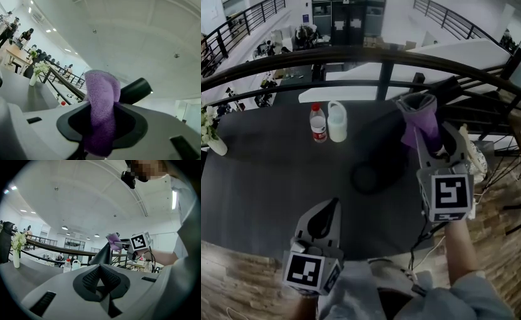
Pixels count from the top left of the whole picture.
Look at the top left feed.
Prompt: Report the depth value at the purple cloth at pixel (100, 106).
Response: 0.09 m

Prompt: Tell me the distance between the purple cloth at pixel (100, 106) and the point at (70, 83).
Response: 0.90 m

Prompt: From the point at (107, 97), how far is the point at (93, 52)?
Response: 4.20 m

